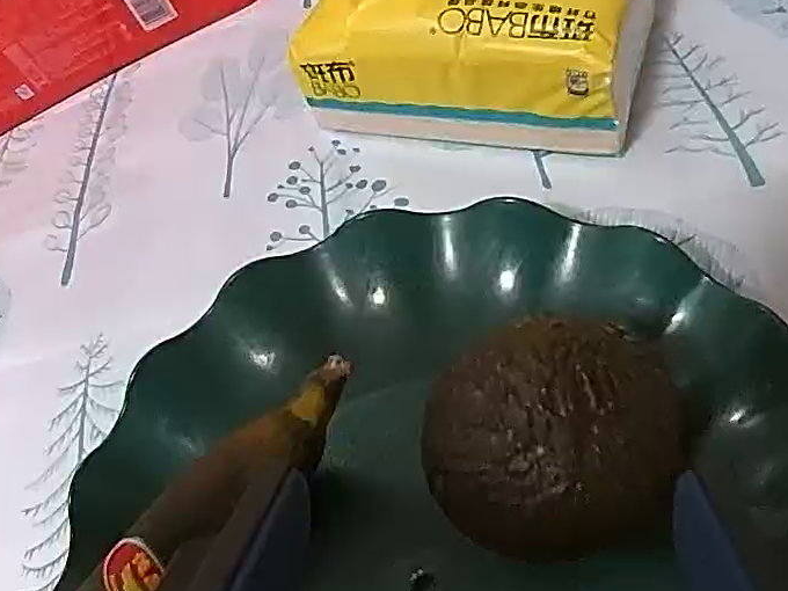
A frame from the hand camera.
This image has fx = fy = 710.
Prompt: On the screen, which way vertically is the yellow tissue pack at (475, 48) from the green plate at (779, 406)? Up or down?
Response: Up.

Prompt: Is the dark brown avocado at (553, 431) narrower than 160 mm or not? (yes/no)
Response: Yes.

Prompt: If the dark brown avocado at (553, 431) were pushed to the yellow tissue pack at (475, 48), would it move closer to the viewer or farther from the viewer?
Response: Farther.

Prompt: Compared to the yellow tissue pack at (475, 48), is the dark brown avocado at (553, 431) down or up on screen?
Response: Down.

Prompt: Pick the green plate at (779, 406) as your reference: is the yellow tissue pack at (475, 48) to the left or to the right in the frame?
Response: Left.

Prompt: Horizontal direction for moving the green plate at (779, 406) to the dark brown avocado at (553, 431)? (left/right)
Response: Left.

